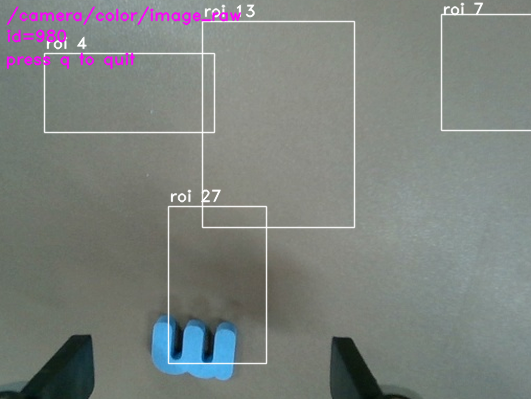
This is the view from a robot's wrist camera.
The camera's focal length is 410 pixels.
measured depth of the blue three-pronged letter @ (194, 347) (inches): 6.9
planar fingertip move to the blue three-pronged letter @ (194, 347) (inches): left: 0.3, up: 0.0
